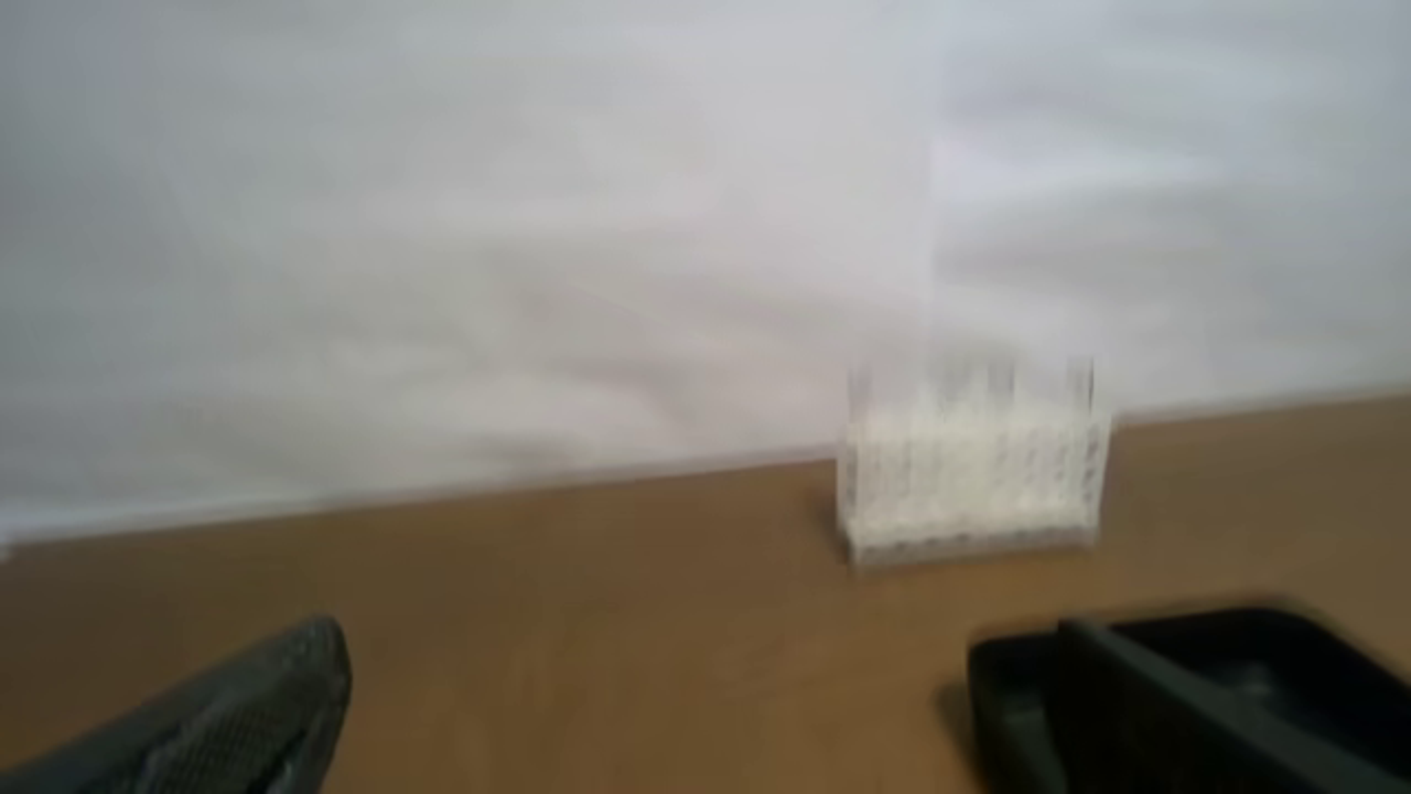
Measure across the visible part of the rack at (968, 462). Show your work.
True size ≈ 18.4 cm
Opposite edges: (836, 461), (1106, 443)
Size in pixels = √((1106 − 836)² + (461 − 443)²) = 271 px
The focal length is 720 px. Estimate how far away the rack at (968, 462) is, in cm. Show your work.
Distance = focal length × true size ÷ size in pixels = 720 × 18.4 ÷ 271 = 48.9 cm
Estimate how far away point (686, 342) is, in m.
0.624
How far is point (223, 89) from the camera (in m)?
0.515
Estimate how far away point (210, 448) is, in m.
0.601
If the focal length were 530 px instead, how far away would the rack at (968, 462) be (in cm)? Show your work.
Distance = focal length × true size ÷ size in pixels = 530 × 18.4 ÷ 271 = 36.0 cm
